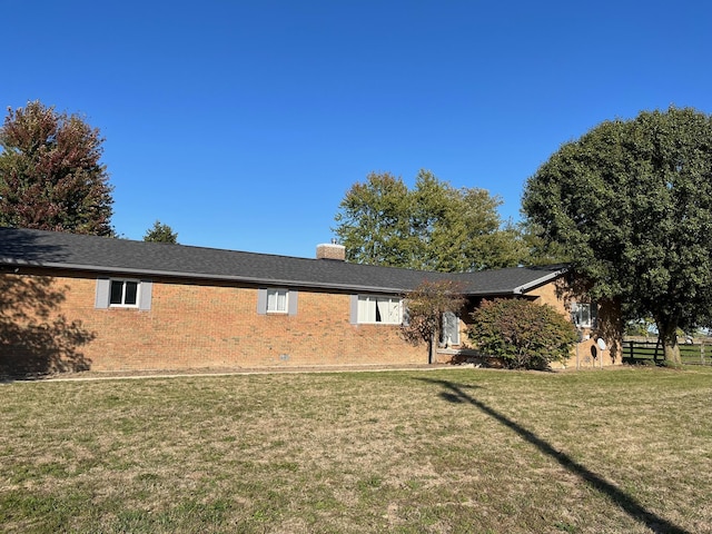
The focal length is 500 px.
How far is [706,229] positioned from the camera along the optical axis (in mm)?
16578

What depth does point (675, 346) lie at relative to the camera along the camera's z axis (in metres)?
20.9

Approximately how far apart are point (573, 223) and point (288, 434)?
16.3 metres

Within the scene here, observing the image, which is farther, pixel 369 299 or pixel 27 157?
pixel 27 157

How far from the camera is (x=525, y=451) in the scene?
6508 mm

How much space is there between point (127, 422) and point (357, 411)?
379cm

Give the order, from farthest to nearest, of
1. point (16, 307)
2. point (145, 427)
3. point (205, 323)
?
point (205, 323)
point (16, 307)
point (145, 427)

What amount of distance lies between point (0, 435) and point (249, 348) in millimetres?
9876

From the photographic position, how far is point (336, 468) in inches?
222

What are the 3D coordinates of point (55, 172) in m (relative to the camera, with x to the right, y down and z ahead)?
(-18.17, -5.68, 29.94)

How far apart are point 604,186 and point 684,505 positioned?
16.0m

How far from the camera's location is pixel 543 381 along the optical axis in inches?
558

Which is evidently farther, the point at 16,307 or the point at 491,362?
the point at 491,362

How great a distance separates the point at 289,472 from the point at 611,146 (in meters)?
18.8

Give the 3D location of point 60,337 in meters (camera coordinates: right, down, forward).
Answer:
(-8.13, 1.94, 13.64)

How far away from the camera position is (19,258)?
13.0 meters

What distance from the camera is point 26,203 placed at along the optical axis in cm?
2822

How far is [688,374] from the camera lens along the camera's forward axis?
1770 centimetres

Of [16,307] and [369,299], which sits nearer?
[16,307]

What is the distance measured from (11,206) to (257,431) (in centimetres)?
2817

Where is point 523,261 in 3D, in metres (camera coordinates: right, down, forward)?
(16.14, -0.48, 47.81)

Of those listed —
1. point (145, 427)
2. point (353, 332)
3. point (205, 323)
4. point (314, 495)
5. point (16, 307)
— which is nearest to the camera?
point (314, 495)

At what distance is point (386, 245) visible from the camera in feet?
146
